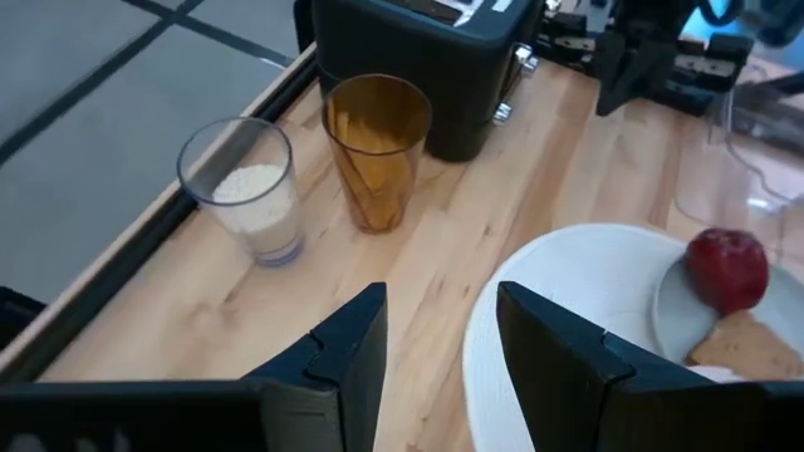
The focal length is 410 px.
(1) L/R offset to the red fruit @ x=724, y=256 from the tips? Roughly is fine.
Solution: 30 cm to the right
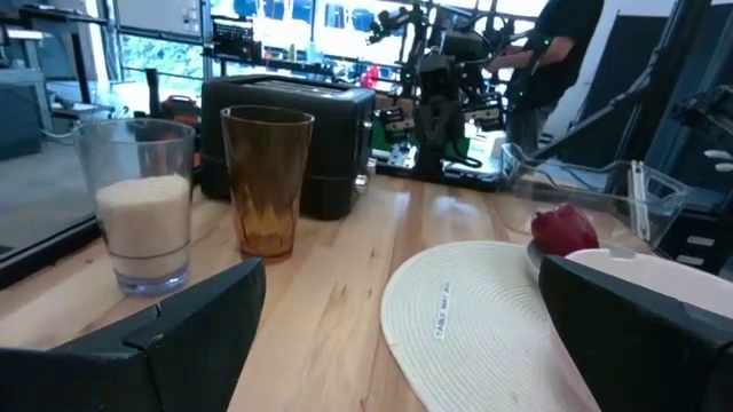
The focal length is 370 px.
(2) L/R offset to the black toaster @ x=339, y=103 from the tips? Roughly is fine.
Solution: 5 cm to the left
